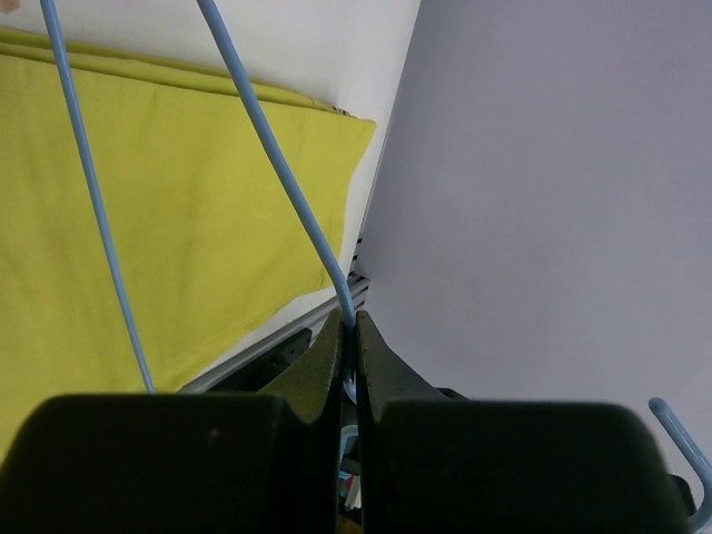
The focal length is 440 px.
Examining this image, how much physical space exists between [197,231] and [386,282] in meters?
0.507

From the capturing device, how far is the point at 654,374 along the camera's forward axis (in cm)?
62.5

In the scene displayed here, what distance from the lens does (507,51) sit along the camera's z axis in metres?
0.610

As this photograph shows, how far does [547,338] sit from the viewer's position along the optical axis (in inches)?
26.69

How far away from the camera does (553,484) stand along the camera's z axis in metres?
0.031

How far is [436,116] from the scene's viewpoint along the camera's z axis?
67.2cm

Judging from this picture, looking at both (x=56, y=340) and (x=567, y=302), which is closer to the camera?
(x=56, y=340)

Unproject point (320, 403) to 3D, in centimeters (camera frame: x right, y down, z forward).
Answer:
(-0.6, 2.3, 7.5)

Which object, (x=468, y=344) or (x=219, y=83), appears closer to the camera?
(x=219, y=83)

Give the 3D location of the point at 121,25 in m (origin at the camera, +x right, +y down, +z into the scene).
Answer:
(-0.122, -0.126, 0.223)

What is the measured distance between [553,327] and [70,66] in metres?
0.668

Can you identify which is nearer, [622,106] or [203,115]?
[203,115]

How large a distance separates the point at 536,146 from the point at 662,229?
0.200 m

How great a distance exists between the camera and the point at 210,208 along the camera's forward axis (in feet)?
0.985

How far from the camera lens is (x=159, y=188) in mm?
253

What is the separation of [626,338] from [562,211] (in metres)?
0.207

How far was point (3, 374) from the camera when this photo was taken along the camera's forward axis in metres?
0.211

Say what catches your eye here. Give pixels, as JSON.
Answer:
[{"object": "hanger", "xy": [278, 166]}]
